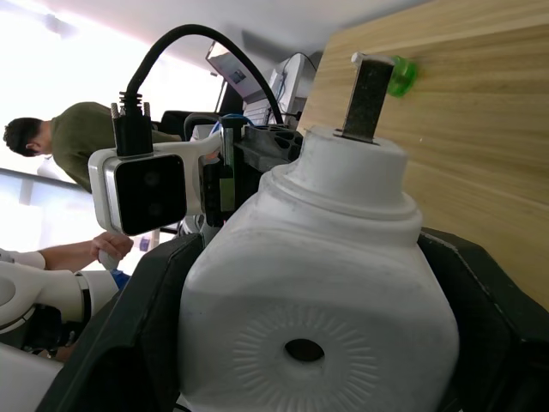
<question>Tell me the distance from the viewpoint to the spot at (386, 307). Answer in mm.</question>
<answer>63</answer>
<question>Give me the range from the camera to the spot at (301, 190). Answer in mm.</question>
<answer>69</answer>
<question>Estimate depth: the spot at (438, 318). Answer in mm.</question>
<answer>63</answer>
<question>depth of the spot at (535, 132)
Answer in mm.</question>
<answer>251</answer>
<question>For this image, is the spot at (273, 156) less than 90 mm away from the camera?</question>
<answer>No.</answer>
